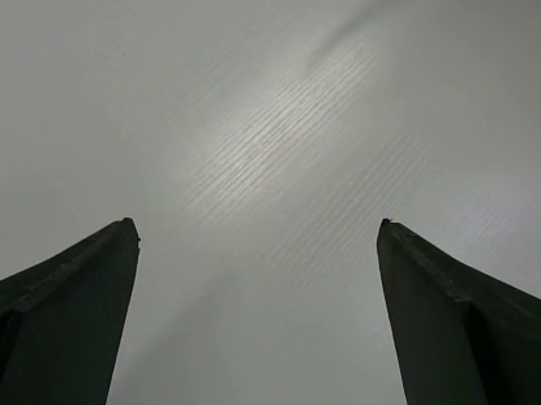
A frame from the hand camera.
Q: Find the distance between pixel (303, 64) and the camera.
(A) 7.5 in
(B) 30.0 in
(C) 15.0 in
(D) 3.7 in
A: (C) 15.0 in
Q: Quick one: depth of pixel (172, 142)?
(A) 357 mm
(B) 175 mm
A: (A) 357 mm
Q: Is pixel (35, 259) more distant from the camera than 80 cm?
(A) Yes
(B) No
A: (B) No
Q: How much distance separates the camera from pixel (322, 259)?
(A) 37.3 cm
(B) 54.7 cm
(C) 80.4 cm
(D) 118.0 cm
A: (A) 37.3 cm
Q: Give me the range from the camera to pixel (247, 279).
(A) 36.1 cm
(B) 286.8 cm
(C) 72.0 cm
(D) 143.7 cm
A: (A) 36.1 cm
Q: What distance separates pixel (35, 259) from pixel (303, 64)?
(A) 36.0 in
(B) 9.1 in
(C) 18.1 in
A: (B) 9.1 in
